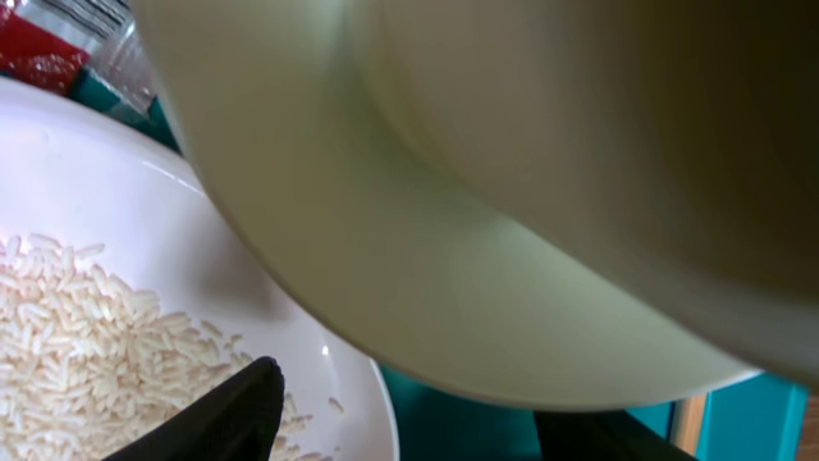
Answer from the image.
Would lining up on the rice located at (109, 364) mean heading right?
No.
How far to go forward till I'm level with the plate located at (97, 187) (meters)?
About 0.018 meters.
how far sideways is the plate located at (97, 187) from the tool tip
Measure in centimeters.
7.1 centimeters left.
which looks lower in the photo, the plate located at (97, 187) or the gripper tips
The gripper tips.
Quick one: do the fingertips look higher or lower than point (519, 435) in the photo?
Higher.
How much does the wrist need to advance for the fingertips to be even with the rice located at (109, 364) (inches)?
About 0.3 inches.
